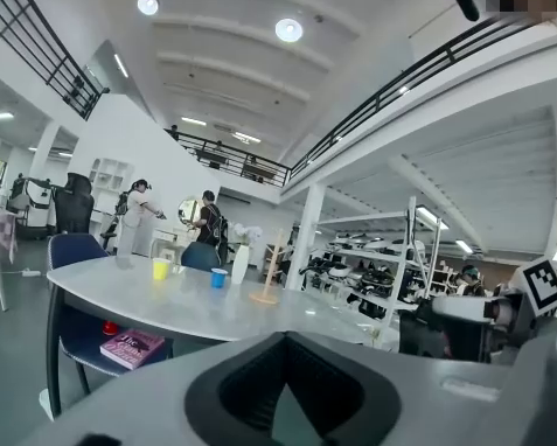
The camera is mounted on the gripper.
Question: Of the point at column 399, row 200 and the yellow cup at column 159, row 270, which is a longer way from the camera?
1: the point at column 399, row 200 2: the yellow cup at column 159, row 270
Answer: 1

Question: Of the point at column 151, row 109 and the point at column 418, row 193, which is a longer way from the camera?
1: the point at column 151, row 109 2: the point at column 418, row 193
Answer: 1

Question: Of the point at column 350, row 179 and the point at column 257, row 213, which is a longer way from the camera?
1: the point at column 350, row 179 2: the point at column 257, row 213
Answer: 2

